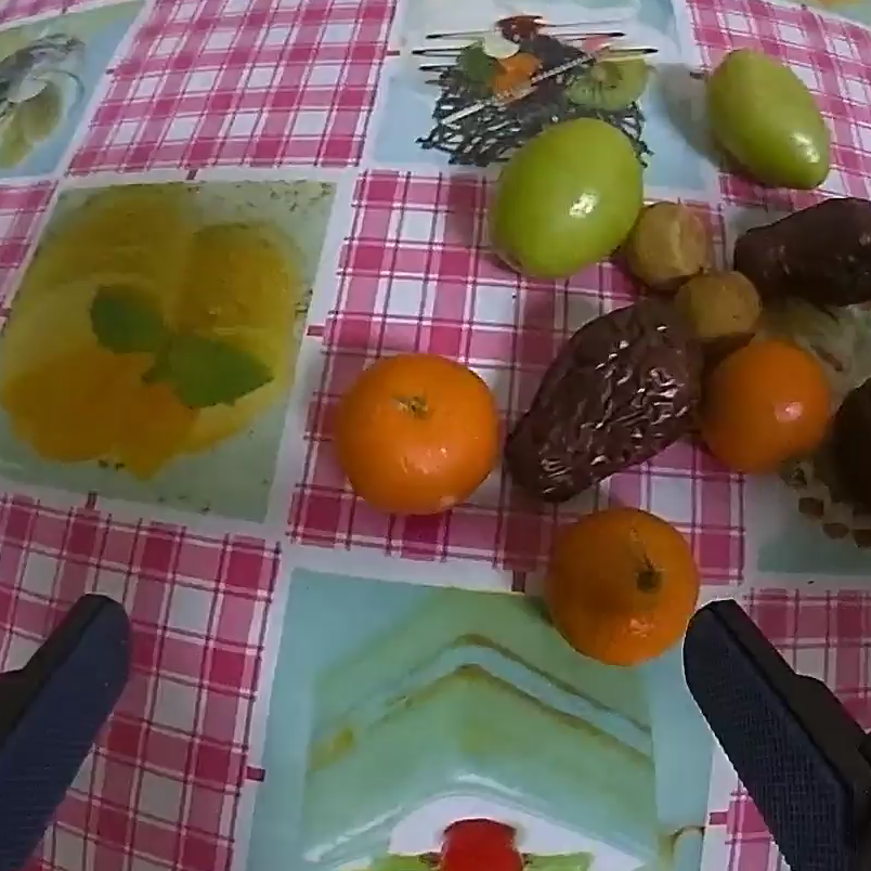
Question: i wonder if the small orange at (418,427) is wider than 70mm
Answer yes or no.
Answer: no

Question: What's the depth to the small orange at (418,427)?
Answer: 14.8cm

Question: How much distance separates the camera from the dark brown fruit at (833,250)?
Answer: 16.4cm

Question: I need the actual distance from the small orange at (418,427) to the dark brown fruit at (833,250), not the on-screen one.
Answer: 13.5cm

